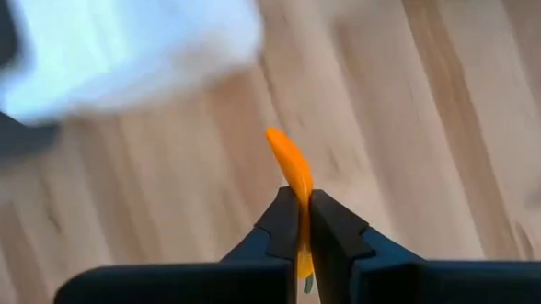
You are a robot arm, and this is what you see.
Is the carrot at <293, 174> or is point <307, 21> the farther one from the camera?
point <307, 21>

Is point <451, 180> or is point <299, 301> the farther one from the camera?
point <299, 301>

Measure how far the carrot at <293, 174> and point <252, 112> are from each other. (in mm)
106

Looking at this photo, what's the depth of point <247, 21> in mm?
189

